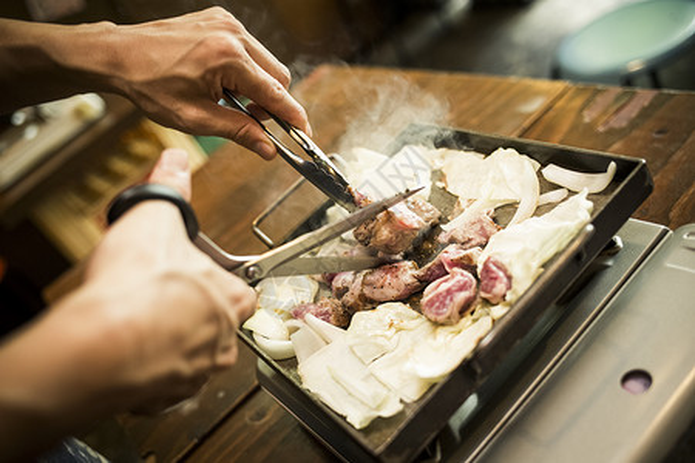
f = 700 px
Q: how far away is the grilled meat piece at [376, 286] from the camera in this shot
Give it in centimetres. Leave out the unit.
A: 57
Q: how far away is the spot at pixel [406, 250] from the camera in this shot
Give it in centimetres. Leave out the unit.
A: 60
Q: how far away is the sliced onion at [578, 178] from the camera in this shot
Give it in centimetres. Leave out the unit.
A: 57
